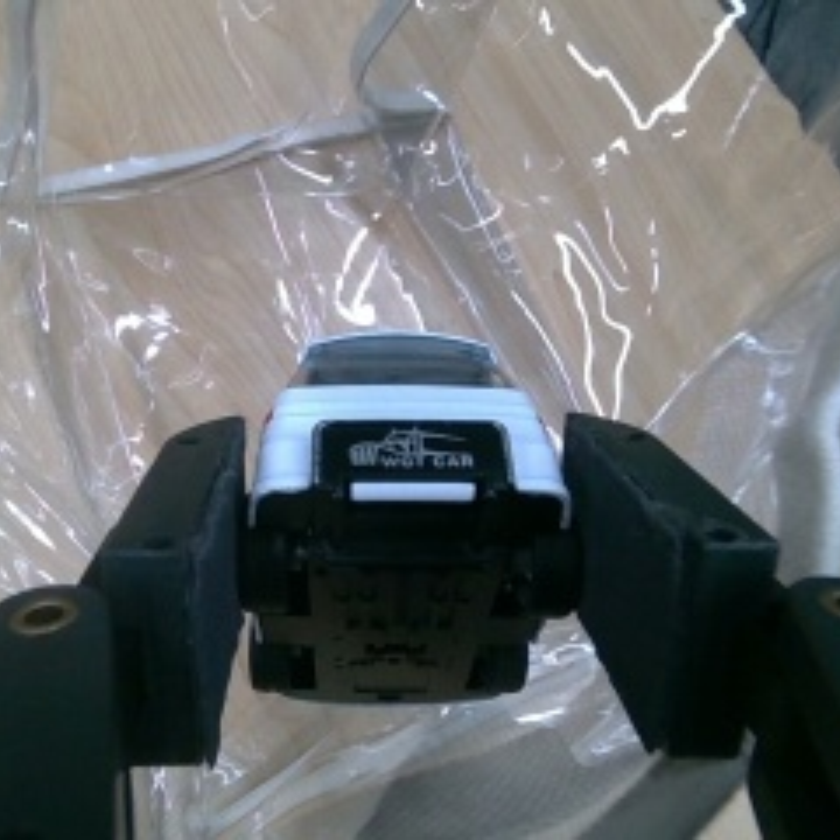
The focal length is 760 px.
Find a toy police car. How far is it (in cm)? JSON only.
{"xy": [400, 568], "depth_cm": 9.1}
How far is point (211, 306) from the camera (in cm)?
29.3
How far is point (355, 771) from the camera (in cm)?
25.0
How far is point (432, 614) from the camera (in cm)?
9.5
